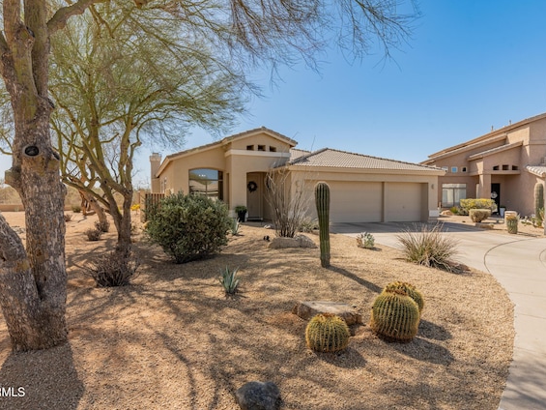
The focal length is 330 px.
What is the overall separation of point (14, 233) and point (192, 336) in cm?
233

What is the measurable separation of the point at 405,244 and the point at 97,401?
26.8 ft

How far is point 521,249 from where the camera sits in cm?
1139

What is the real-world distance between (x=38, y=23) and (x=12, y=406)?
444 centimetres

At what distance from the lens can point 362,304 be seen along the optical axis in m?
5.35

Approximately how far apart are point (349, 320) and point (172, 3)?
676cm

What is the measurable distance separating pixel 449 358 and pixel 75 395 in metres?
4.02

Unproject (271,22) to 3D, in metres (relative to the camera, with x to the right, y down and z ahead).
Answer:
(-0.04, -3.37, 6.02)

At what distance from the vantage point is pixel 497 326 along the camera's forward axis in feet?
16.0

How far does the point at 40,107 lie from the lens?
12.8 feet

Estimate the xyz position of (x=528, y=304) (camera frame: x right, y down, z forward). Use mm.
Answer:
(4523, 1758, 5902)

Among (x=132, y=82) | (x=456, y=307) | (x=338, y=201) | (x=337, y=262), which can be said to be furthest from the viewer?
(x=338, y=201)

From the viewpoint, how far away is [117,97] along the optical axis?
9698mm

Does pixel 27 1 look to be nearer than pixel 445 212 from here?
Yes

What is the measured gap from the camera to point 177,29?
7746 millimetres

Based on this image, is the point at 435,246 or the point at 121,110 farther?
the point at 121,110

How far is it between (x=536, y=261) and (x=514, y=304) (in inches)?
195

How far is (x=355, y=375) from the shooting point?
3434mm

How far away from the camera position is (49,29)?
4480mm

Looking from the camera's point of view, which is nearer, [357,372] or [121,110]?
[357,372]

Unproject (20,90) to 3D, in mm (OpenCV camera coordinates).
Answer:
(-3015, -1369, 3814)

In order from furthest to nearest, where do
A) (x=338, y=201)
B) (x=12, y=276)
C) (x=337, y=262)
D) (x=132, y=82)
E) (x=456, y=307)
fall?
(x=338, y=201)
(x=132, y=82)
(x=337, y=262)
(x=456, y=307)
(x=12, y=276)

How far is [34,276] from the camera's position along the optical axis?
3735 millimetres
